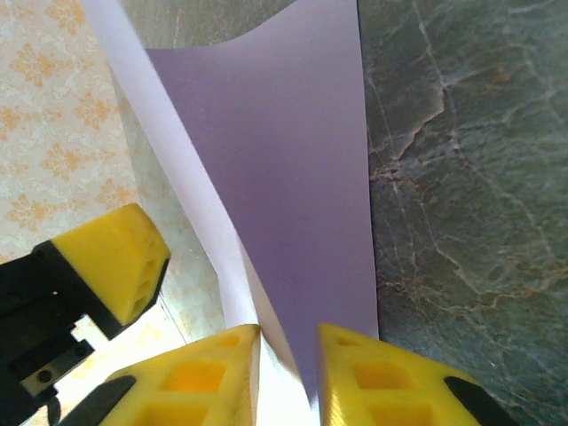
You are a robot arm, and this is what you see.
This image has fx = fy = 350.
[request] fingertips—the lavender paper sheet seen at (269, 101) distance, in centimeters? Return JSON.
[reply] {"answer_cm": 6.6}
